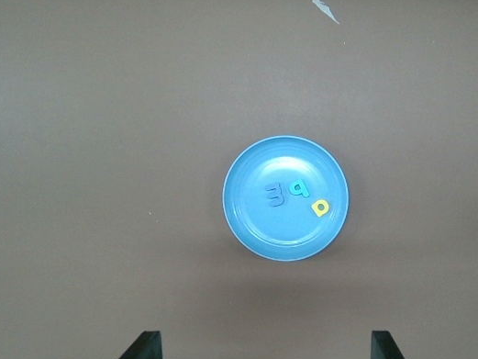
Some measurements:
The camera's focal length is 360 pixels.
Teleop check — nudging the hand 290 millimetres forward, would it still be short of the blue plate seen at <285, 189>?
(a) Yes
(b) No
a
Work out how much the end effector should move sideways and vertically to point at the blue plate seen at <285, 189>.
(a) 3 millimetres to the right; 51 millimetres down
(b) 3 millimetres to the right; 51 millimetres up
b
